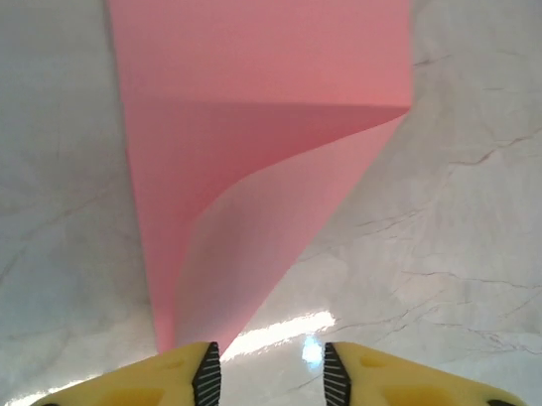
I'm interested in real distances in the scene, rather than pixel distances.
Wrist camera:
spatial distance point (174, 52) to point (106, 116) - 3.0 cm
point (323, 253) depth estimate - 15.3 cm
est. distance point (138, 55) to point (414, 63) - 11.0 cm
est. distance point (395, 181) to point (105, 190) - 11.3 cm
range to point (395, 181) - 16.4 cm
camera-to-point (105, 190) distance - 12.2 cm
